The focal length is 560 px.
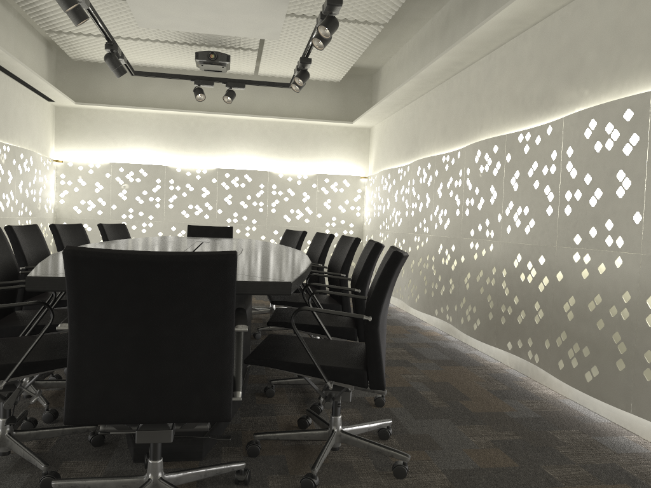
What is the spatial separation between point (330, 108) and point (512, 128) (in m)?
3.76

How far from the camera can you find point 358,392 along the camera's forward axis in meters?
2.78

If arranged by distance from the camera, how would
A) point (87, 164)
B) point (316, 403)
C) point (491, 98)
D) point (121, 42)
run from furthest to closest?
1. point (87, 164)
2. point (121, 42)
3. point (491, 98)
4. point (316, 403)

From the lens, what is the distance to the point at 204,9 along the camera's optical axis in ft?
11.8

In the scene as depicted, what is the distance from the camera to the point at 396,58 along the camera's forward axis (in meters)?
6.04

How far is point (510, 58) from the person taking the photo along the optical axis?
354 cm

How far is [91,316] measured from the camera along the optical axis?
1.40m

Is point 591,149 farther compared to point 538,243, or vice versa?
point 538,243

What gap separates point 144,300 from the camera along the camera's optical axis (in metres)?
1.39

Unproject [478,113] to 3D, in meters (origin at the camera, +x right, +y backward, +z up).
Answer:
(1.08, -3.98, 0.92)

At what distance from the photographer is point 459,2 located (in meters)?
4.37

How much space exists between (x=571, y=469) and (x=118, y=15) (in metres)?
4.66

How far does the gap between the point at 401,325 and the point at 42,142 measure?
4.29 m

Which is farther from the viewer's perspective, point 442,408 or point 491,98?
point 491,98

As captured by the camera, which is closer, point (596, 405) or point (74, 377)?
point (74, 377)

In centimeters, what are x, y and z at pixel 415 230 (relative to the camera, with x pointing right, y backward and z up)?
(81, -507, 12)

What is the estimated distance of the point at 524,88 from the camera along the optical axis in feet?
11.0

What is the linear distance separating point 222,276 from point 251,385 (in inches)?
61.0

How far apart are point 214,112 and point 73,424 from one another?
18.1 feet

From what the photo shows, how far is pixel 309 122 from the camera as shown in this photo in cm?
679

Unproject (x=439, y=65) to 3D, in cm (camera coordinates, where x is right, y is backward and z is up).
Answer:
(84, -415, 132)

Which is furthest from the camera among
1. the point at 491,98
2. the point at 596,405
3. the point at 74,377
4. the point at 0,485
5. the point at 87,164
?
the point at 87,164

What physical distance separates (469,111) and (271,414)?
2.73 metres
